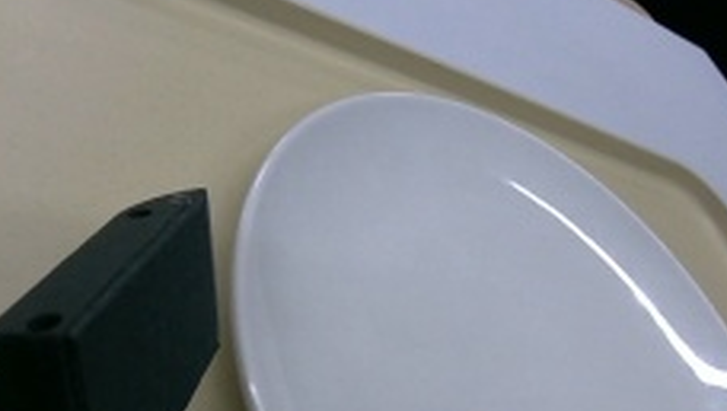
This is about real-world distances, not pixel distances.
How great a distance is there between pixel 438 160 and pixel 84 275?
0.192 meters

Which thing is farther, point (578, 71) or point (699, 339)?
point (578, 71)

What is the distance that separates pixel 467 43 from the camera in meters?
0.348

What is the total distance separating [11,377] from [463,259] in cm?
18.1

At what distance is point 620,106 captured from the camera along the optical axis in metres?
0.412

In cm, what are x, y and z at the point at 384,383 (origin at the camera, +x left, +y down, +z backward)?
(-0.6, 4.7, -18.4)

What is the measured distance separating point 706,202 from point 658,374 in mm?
146

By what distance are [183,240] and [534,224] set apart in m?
0.203

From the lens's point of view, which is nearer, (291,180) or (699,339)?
(291,180)

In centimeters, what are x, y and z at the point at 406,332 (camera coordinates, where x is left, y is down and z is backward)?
(-1.3, 3.6, -19.9)

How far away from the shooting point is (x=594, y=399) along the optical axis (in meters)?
0.227

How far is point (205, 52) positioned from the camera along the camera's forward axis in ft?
0.749

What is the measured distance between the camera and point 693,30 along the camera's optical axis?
122.0 centimetres

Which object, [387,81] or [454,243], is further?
[387,81]

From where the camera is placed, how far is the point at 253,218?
0.594ft

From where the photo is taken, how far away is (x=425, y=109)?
0.254 m

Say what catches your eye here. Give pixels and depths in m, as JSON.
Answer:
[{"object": "plate", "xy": [502, 336], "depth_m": 0.221}]

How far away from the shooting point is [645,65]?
49.2 cm
